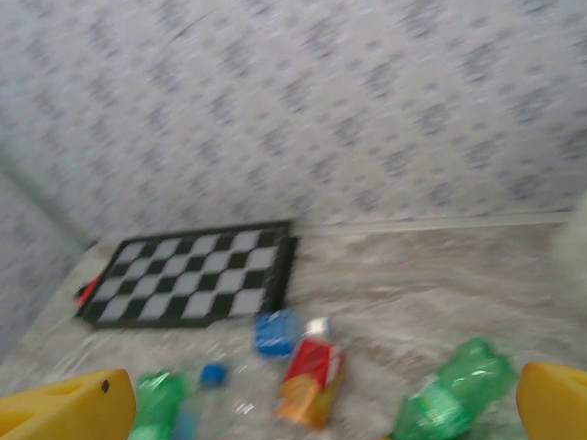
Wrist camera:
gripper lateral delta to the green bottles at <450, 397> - 12 cm right.
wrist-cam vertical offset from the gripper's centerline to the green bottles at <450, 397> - 23 cm down.
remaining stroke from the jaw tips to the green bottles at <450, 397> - 20 cm.
